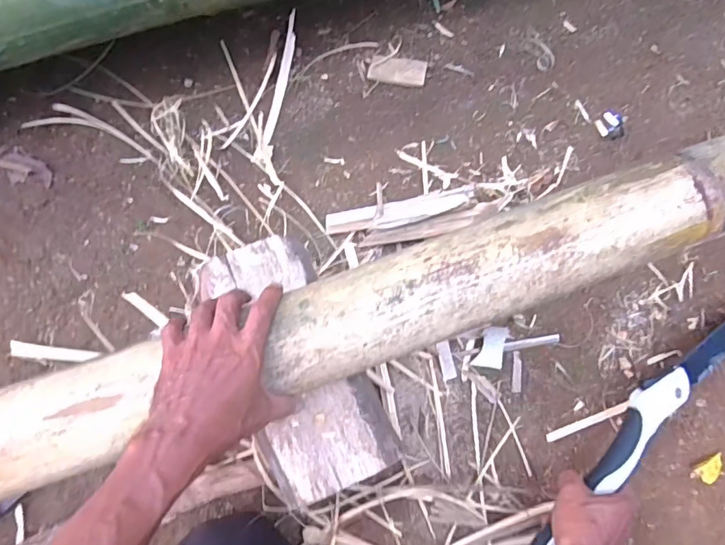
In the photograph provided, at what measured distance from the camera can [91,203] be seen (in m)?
0.683

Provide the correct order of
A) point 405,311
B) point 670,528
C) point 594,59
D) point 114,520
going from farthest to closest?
point 594,59
point 670,528
point 405,311
point 114,520

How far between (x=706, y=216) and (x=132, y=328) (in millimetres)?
653

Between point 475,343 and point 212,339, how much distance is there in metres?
0.364

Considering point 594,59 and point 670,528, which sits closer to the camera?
point 670,528

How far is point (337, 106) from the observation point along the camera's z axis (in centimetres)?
73.2

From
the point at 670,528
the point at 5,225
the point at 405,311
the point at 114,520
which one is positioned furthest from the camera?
the point at 5,225

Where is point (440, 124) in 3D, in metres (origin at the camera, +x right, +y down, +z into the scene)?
(0.113, -0.215, 0.724)

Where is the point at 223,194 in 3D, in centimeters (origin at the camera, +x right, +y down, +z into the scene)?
(-19.3, -10.8, 69.3)

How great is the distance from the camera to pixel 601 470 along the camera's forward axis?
539 mm

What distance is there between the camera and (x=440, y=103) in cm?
73.4

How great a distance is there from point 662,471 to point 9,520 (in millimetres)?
781

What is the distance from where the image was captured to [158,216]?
678 mm

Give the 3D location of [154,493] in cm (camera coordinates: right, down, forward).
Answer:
(-12.9, 13.8, 31.0)

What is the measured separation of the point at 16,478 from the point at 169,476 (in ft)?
0.598

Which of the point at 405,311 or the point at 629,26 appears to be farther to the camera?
the point at 629,26

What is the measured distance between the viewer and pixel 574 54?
74.3 cm

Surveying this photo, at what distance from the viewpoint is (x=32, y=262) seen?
2.160 feet

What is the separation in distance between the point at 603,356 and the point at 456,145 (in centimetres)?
34.6

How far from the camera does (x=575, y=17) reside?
29.79 inches

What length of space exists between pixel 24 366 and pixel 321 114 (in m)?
0.516

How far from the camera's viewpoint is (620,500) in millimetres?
489

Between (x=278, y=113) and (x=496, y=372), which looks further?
(x=278, y=113)
